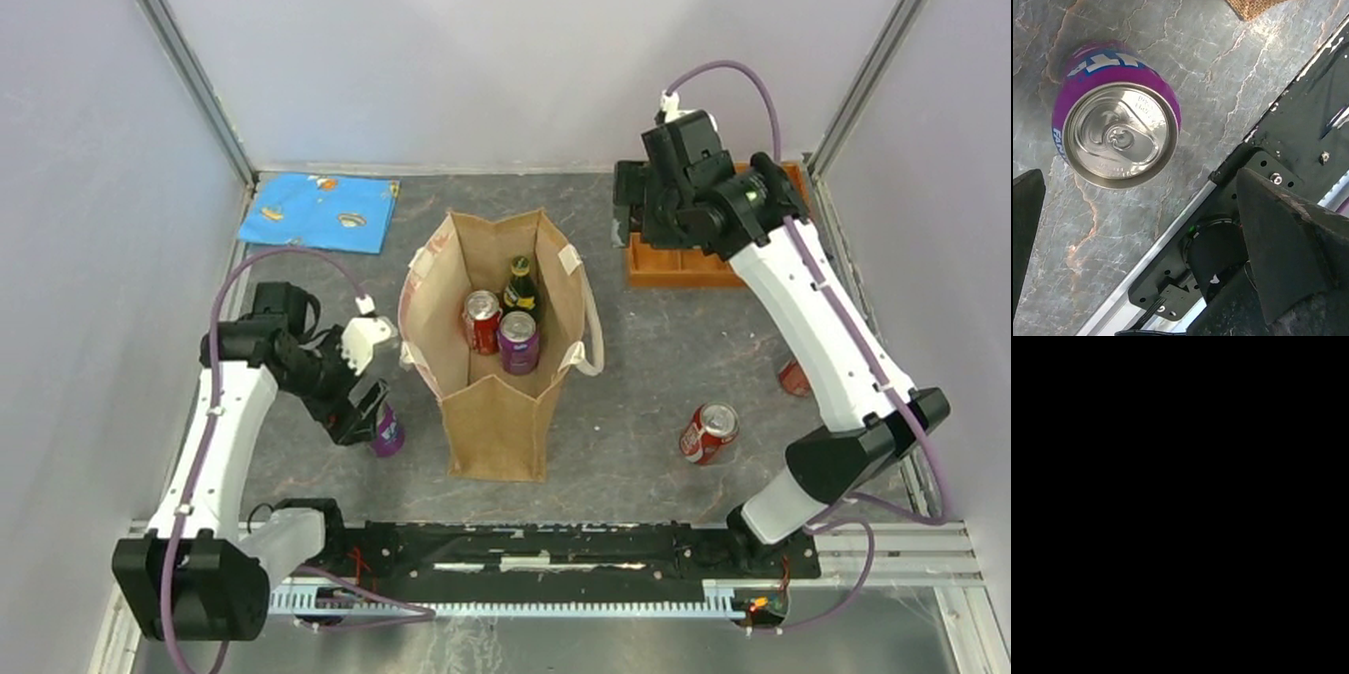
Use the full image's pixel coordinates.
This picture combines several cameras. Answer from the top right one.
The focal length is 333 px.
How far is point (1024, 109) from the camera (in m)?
0.25
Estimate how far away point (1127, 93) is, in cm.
14.7
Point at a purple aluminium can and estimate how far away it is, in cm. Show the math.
Pixel: (1113, 123)
Opposite edges: (1063, 80), (1167, 162)
Span in the image = √((1167 − 1063)² + (162 − 80)²) = 132 px
Physical span ≈ 6.4 cm
Distance = focal length × physical span ÷ span in the image = 333 × 6.4 ÷ 132 = 16.1 cm
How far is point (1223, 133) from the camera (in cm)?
29.0
